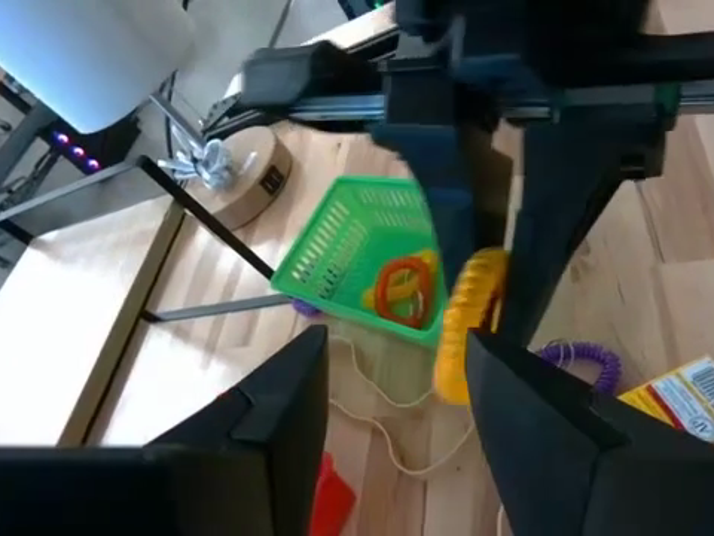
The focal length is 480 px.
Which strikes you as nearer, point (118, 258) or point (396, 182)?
point (118, 258)

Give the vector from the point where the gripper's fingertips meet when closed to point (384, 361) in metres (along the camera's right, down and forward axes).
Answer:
(0.011, 0.047, 0.241)

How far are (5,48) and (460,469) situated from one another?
46.8 cm

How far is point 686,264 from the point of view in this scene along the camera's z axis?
0.282 metres

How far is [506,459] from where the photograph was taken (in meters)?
0.084

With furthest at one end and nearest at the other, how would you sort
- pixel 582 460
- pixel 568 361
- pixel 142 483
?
pixel 568 361 > pixel 582 460 > pixel 142 483

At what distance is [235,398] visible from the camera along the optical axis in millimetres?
71

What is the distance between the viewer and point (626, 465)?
5.4 cm

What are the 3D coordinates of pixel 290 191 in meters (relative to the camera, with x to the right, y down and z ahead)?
(-0.074, -0.086, 0.539)

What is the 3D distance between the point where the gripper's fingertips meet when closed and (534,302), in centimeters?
5.0

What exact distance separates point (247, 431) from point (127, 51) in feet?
1.435

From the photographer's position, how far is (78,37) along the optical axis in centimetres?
38.4

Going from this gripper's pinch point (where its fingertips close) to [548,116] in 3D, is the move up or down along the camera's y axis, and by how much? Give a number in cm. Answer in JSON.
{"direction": "up", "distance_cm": 5.9}

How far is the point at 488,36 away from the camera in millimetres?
116

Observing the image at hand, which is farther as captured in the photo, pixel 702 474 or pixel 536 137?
pixel 536 137

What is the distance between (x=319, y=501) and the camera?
0.865 feet

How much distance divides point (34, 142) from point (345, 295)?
3.980m

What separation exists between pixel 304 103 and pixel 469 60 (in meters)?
0.058

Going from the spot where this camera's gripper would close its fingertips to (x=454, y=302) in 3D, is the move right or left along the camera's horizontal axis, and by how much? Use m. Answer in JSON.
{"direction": "right", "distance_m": 0.018}

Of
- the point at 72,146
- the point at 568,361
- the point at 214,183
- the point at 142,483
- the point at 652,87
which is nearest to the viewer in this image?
the point at 142,483

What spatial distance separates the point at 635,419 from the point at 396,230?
350 mm

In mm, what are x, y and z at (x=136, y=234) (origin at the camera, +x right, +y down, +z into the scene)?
(-152, -23, 329)

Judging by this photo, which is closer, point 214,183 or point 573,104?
point 573,104

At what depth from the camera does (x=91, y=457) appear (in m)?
0.035

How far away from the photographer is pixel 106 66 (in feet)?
1.326

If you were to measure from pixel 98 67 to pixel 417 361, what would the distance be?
1.167 feet

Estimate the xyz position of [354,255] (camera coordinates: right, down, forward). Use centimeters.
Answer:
(-0.2, -1.1, 42.1)
